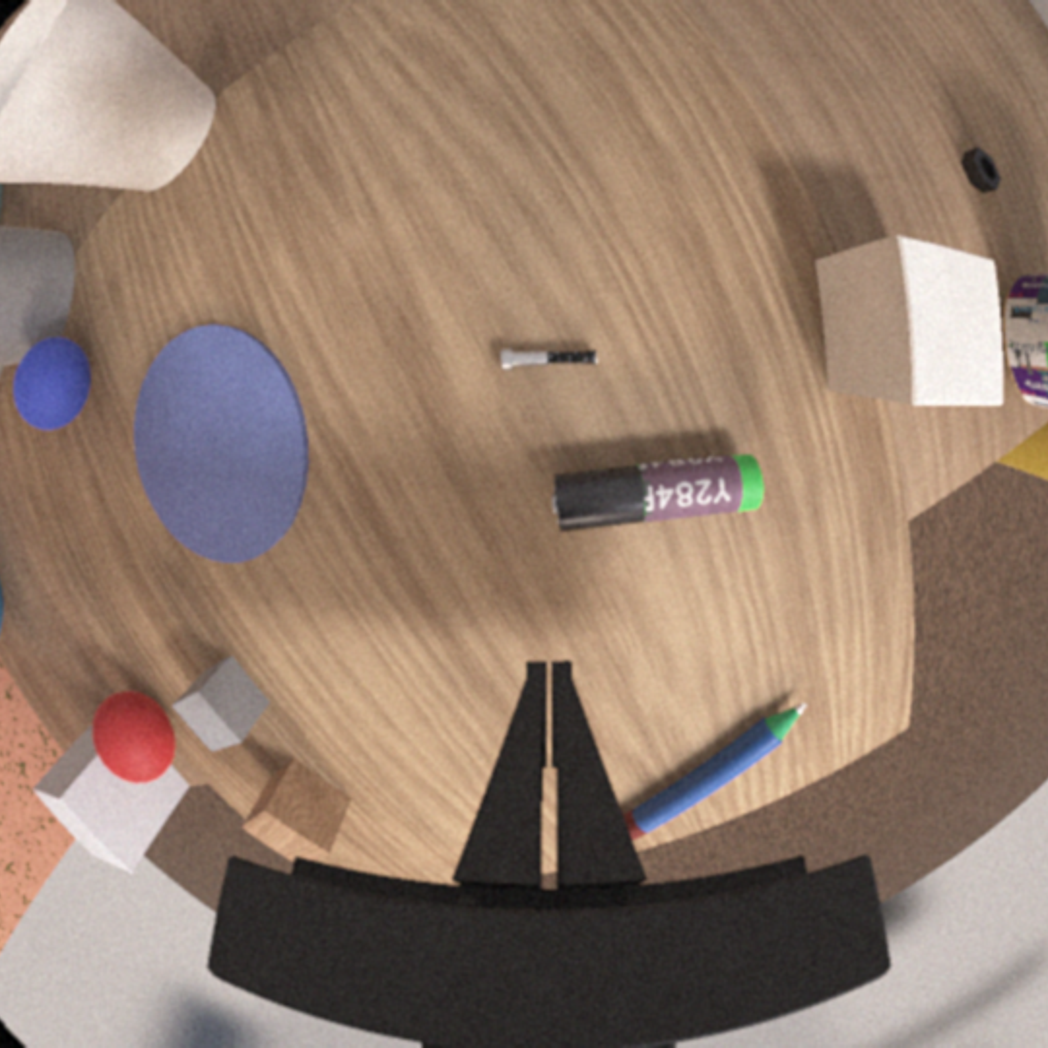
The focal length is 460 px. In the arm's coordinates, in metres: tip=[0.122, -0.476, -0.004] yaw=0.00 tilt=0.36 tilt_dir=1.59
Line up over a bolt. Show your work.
Bolt: pixel (544, 358)
Spot straight below the gripper: (549, 616)
Error right in the image: about -0.001 m
Error up in the image: about 0.091 m
Image right, in the arm's axes = (cos(yaw), sin(yaw)) = (cos(0.00), sin(0.00)) = (1.000, 0.000)
Image up, in the arm's axes = (-sin(yaw), cos(yaw)) = (0.000, 1.000)
Move = error right * image right + error up * image up = -0.001 * (1.000, 0.000) + 0.091 * (0.000, 1.000) = (-0.001, 0.091) m
Target = tip + move = (0.122, -0.476) + (-0.001, 0.091) = (0.121, -0.385) m
Distance to move = sqrt((-0.001)^2 + 0.091^2) = 0.091 m
Lined up before the move (within 0.02 m)? 0.091 >= 0.02, so no
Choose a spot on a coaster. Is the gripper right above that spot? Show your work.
Coaster: pixel (222, 443)
Spot straight below the gripper: (549, 616)
Error right in the image: about -0.123 m
Error up in the image: about 0.071 m
Image right, in the arm's axes = (cos(yaw), sin(yaw)) = (cos(0.00), sin(0.00)) = (1.000, 0.000)
Image up, in the arm's axes = (-sin(yaw), cos(yaw)) = (0.000, 1.000)
Move = error right * image right + error up * image up = -0.123 * (1.000, 0.000) + 0.071 * (0.000, 1.000) = (-0.123, 0.071) m
Target = tip + move = (0.122, -0.476) + (-0.123, 0.071) = (-0.001, -0.405) m
Distance to move = sqrt((-0.123)^2 + 0.071^2) = 0.142 m
Lined up (within 0.02 m)? 0.142 >= 0.02, so no
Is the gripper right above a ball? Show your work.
Ball: pixel (57, 385)
Spot straight below the gripper: (549, 616)
Error right in the image: about -0.204 m
Error up in the image: about 0.110 m
Image right, in the arm's axes = (cos(yaw), sin(yaw)) = (cos(0.00), sin(0.00)) = (1.000, 0.000)
Image up, in the arm's axes = (-sin(yaw), cos(yaw)) = (0.000, 1.000)
Move = error right * image right + error up * image up = -0.204 * (1.000, 0.000) + 0.110 * (0.000, 1.000) = (-0.204, 0.110) m
Target = tip + move = (0.122, -0.476) + (-0.204, 0.110) = (-0.082, -0.366) m
Distance to move = sqrt((-0.204)^2 + 0.110^2) = 0.232 m
Lined up (within 0.02 m)? 0.232 >= 0.02, so no
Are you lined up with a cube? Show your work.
Cube: pixel (911, 323)
Spot straight below the gripper: (549, 616)
Error right in the image: about 0.097 m
Error up in the image: about 0.108 m
Image right, in the arm's axes = (cos(yaw), sin(yaw)) = (cos(0.00), sin(0.00)) = (1.000, 0.000)
Image up, in the arm's axes = (-sin(yaw), cos(yaw)) = (0.000, 1.000)
Move = error right * image right + error up * image up = 0.097 * (1.000, 0.000) + 0.108 * (0.000, 1.000) = (0.097, 0.108) m
Target = tip + move = (0.122, -0.476) + (0.097, 0.108) = (0.219, -0.368) m
Distance to move = sqrt(0.097^2 + 0.108^2) = 0.145 m
Lined up (within 0.02 m)? 0.145 >= 0.02, so no
